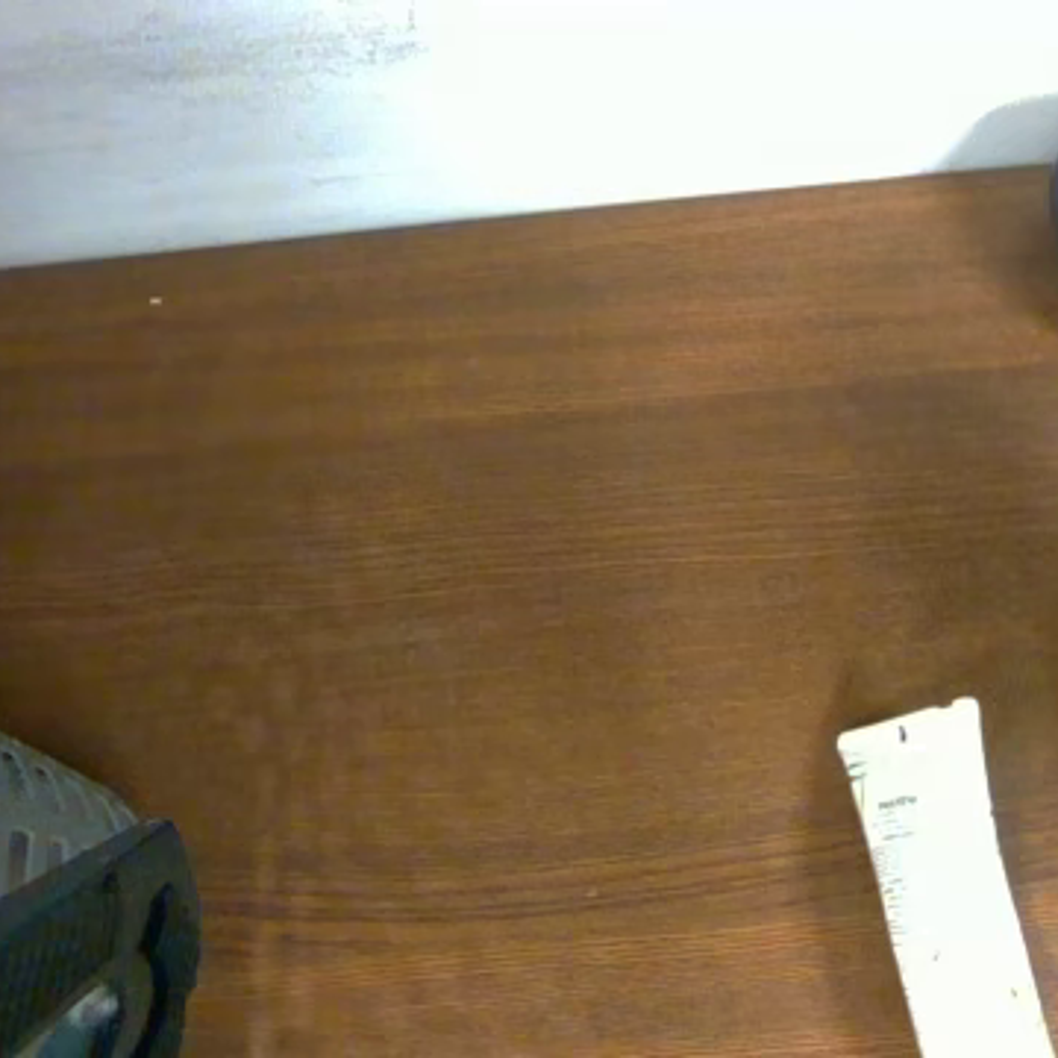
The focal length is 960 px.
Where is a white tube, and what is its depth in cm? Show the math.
Pixel: (912, 759)
Opposite edges: (886, 903), (1004, 878)
Apparent span = √((1004 - 886)² + (903 - 878)²) = 121 px
Actual span ≈ 5.4 cm
Depth = focal length · actual span / apparent span = 960 · 5.4 / 121 = 42.8 cm
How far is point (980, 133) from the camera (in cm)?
58.8
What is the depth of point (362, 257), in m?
0.610
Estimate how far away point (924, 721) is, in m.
0.447
